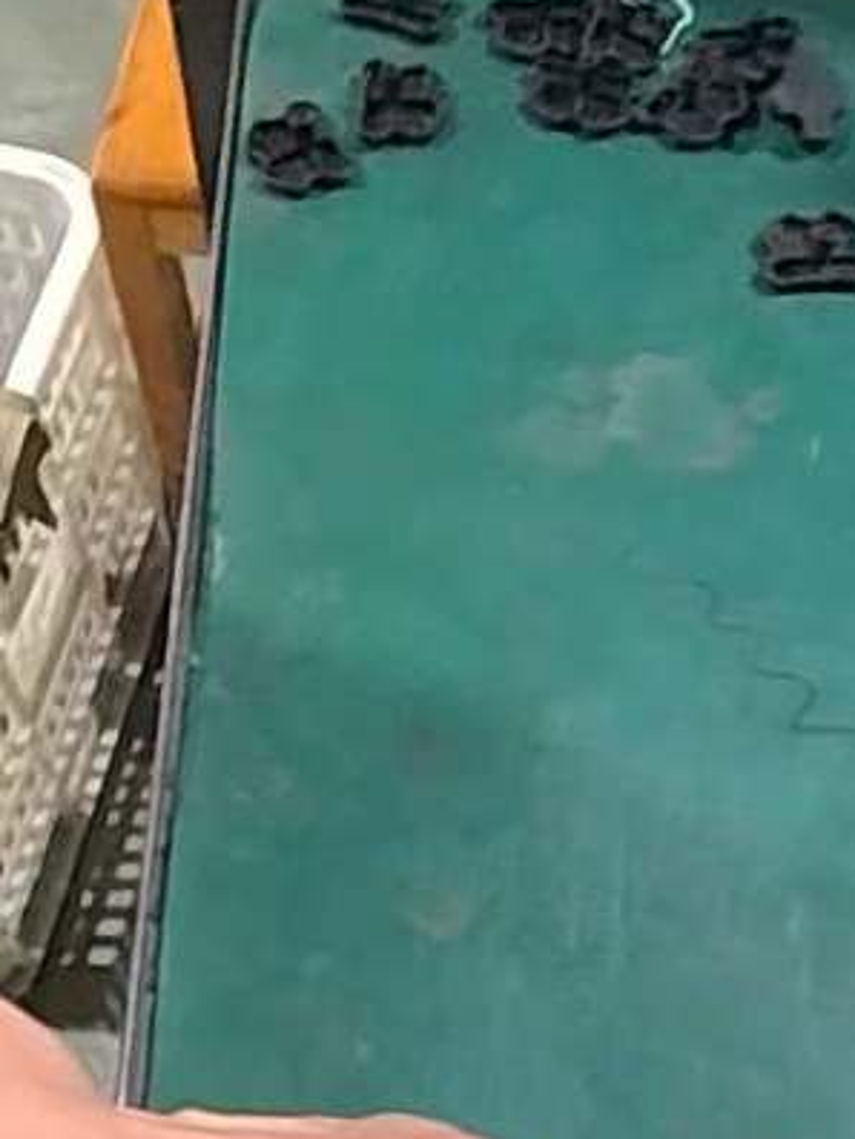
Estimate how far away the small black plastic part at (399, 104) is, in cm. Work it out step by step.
Opposite edges: (357, 104), (453, 104)
Real size ~ 2.8 cm
Size in pixels = 453 - 357 = 96 px
Focal length ~ 1630 px
Distance from the camera = focal length * real size / size in pixels = 1630 * 2.8 / 96 = 47.5 cm
